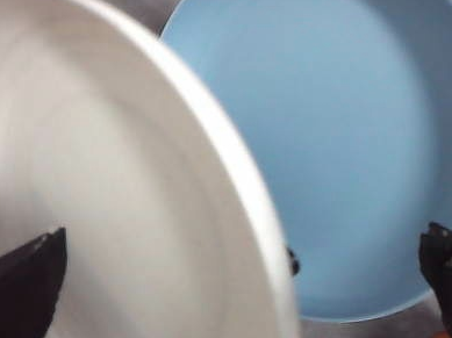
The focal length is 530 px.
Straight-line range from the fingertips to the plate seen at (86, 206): 12.1 centimeters.
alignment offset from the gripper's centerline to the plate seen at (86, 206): Left by 6.9 centimeters, then down by 3.5 centimeters.
